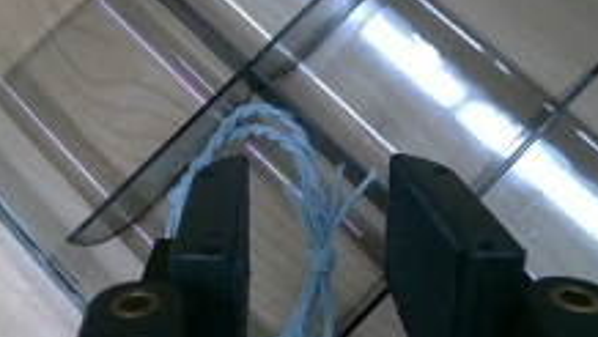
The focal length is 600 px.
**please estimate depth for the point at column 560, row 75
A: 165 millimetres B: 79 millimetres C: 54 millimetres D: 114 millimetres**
A

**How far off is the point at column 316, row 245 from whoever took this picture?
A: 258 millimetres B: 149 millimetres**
B

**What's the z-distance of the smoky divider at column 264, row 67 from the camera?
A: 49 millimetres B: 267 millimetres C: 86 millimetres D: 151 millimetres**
D

